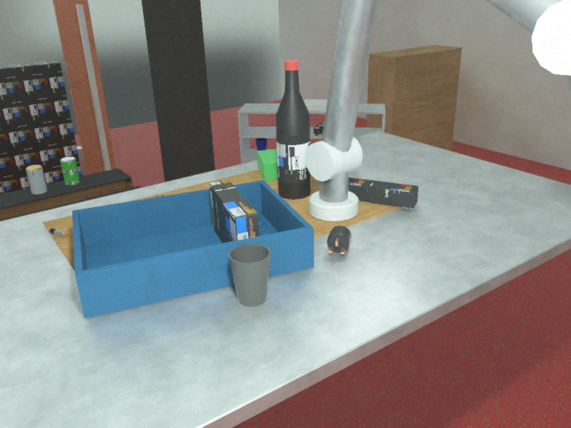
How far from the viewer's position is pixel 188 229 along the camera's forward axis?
1071 millimetres

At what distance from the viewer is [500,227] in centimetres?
105.0

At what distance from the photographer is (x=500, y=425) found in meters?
1.742

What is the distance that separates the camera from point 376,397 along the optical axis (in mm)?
1876

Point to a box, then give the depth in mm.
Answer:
(384, 193), 1153 mm

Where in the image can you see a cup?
(251,274)

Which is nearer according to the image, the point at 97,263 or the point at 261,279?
the point at 261,279

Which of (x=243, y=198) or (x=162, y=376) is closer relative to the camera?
(x=162, y=376)

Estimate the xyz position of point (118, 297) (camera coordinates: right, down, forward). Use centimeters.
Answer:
(-25.5, 12.7, 80.9)

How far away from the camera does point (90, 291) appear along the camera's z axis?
0.789 meters

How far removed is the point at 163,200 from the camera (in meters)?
1.041

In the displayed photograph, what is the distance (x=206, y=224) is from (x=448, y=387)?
49.75 inches

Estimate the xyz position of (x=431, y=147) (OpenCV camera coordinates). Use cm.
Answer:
(42.6, -19.4, 154.9)

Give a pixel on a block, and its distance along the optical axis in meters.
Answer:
(268, 164), 1.307 meters

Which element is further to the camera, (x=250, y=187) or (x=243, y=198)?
(x=250, y=187)

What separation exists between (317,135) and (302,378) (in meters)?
2.347

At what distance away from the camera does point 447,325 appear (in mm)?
2245

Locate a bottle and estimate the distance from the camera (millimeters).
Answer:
[293,138], 1150 millimeters

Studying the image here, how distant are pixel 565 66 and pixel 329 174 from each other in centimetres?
51.8

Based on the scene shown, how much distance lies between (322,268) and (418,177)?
1.690 ft

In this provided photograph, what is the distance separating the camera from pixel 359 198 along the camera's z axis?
1182 mm
